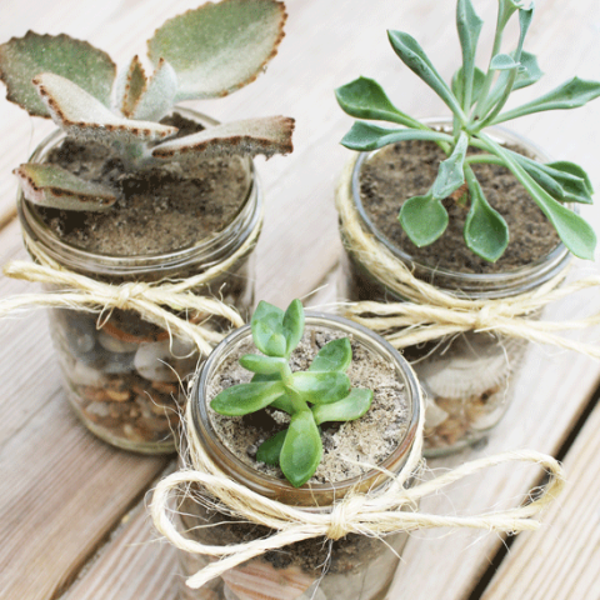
Query: Estimate how far from the lens the echeveria rosette located at (293, 390) is.
[a] 35.5 centimeters
[b] 19.7 centimeters
Result: [a]
Query: Is the breadth of the echeveria rosette located at (293, 390) smaller than 3 centimeters?
[a] Yes
[b] No
Result: [b]
Query: Calculate the distance from the glass jar located at (130, 345) to the echeveria rosette located at (293, 390).
[a] 3.1 centimeters
[b] 9.9 centimeters
[c] 5.6 centimeters
[d] 17.6 centimeters
Result: [b]
Query: Which of the two, the glass jar rim located at (146, 261) or the glass jar located at (130, 345), is bigger when measured along its longest axis?
[a] the glass jar rim
[b] the glass jar
Result: [b]
Query: How far does the glass jar rim located at (146, 261) lie from the point of view of this shot?
[a] 40.7 centimeters
[b] 24.4 centimeters
Result: [a]
Query: Quick check: width of the glass jar located at (130, 345)?
[a] 11.7 centimeters
[b] 6.5 centimeters
Result: [b]
Query: Report the depth value at the glass jar located at (130, 345).
[a] 43.4 centimeters
[b] 87.0 centimeters
Result: [a]
Query: Roughly how long would you say the twine bow located at (341, 514) is?
[a] 7.4 centimeters
[b] 2.8 centimeters
[c] 4.5 centimeters
[d] 12.1 centimeters
Result: [d]
